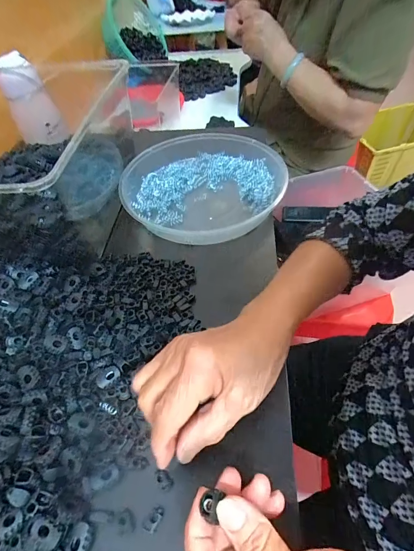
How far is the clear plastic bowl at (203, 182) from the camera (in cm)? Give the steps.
Edges: (118, 186), (287, 186)
Actual span ~ 24.9 cm
Span in pixels = 287 - 118 = 169 px
Focal length ~ 300 px
Depth = focal length * actual span / span in pixels = 300 * 24.9 / 169 = 44.2 cm
